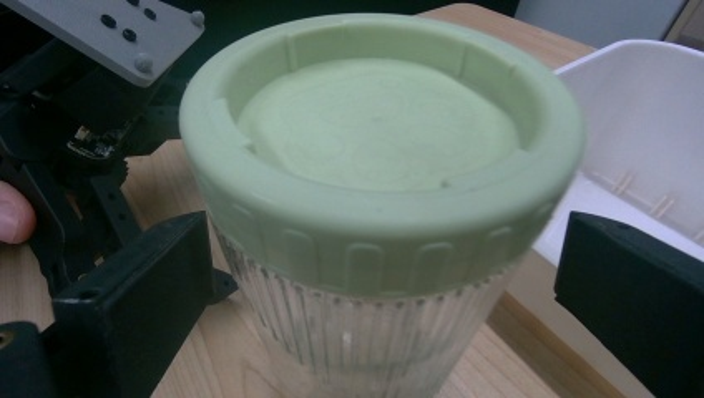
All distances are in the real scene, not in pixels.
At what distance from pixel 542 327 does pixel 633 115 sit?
0.472 feet

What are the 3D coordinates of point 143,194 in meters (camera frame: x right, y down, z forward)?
(-0.142, -0.003, 0.245)

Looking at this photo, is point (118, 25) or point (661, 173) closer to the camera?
point (118, 25)

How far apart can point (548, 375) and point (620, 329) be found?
0.372 ft

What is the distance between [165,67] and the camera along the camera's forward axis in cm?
13.4

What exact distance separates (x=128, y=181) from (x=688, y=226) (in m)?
0.36

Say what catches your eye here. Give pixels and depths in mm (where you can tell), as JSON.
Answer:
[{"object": "pale green lid", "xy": [382, 141]}, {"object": "ribbed clear glass jar", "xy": [366, 330]}, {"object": "grey plate", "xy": [112, 29], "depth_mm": 125}]

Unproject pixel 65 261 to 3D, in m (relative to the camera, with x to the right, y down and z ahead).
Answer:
(-0.103, 0.023, 0.129)

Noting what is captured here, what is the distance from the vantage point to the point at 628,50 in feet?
0.65

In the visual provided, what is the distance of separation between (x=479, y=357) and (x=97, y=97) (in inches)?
7.76

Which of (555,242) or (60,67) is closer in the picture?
(60,67)

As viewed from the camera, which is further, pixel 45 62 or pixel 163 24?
pixel 163 24

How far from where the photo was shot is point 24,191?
135mm

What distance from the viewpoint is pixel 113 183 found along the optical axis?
0.519 ft

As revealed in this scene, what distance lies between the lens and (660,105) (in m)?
0.21

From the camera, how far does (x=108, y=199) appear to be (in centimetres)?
15.2

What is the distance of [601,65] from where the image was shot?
0.19 metres

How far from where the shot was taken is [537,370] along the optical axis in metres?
0.17
